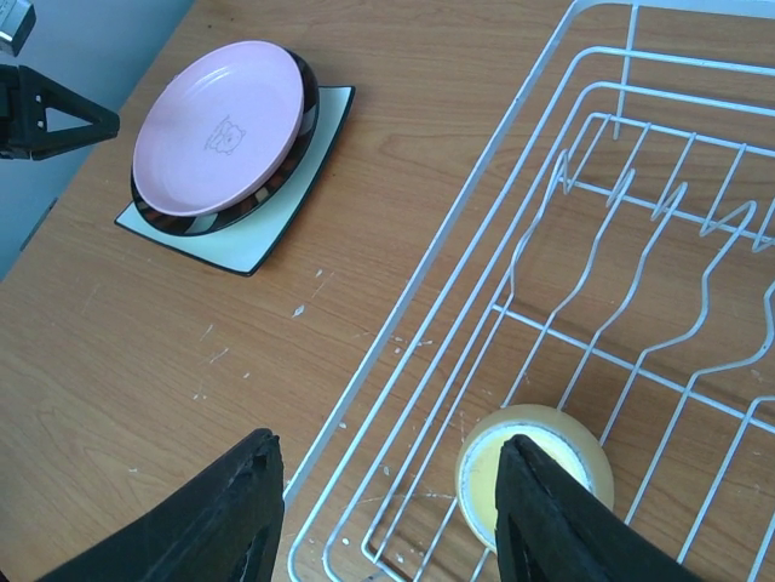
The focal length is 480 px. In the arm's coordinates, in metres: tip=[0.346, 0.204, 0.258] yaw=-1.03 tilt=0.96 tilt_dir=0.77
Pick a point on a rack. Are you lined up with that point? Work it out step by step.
Rack: at (486, 315)
Where the gripper would land if lowered vertically: (490, 482)
Error right in the image ~ -0.009 m
Error up in the image ~ 0.122 m
Image right, in the arm's axes = (cos(yaw), sin(yaw)) = (cos(-1.03), sin(-1.03)) = (0.515, -0.857)
Image up, in the arm's axes = (-sin(yaw), cos(yaw)) = (0.857, 0.515)
Move = error right * image right + error up * image up = -0.009 * (0.515, -0.857) + 0.122 * (0.857, 0.515) = (0.100, 0.071) m
Goal = tip + move = (0.346, 0.204) + (0.100, 0.071) = (0.446, 0.275) m
Distance to move = sqrt(0.100**2 + 0.071**2) = 0.123 m
Lined up (within 0.02 m)? 0.123 >= 0.02, so no
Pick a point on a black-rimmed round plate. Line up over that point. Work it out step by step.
Black-rimmed round plate: at (208, 223)
Where the gripper would land if lowered vertically: (490, 482)
Error right in the image ~ -0.246 m
Error up in the image ~ 0.229 m
Image right, in the arm's axes = (cos(yaw), sin(yaw)) = (cos(-1.03), sin(-1.03)) = (0.515, -0.857)
Image up, in the arm's axes = (-sin(yaw), cos(yaw)) = (0.857, 0.515)
Move = error right * image right + error up * image up = -0.246 * (0.515, -0.857) + 0.229 * (0.857, 0.515) = (0.070, 0.329) m
Goal = tip + move = (0.346, 0.204) + (0.070, 0.329) = (0.416, 0.533) m
Distance to move = sqrt(0.070**2 + 0.329**2) = 0.336 m
Lined up before the move (within 0.02 m)? 0.336 >= 0.02, so no
